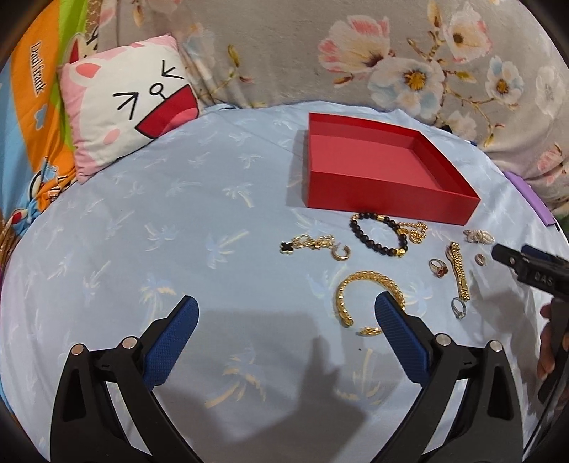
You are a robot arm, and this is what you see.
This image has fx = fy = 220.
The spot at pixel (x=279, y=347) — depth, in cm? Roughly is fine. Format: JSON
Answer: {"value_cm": 14}
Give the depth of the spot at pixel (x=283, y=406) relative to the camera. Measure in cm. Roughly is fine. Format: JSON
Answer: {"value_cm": 11}
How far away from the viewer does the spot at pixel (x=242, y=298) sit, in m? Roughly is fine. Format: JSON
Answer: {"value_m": 0.17}
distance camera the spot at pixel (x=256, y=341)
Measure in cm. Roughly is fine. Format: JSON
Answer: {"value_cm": 14}
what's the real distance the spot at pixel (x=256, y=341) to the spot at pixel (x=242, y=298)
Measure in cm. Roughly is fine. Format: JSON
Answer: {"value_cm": 4}
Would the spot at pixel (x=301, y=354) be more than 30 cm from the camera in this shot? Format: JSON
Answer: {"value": false}
